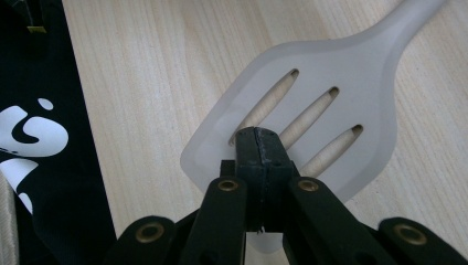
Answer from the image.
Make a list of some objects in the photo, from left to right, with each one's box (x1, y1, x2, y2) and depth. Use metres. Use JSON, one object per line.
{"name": "black fabric bag", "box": [0, 0, 116, 264], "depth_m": 0.133}
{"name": "gray slotted spatula", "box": [181, 0, 446, 201], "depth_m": 0.114}

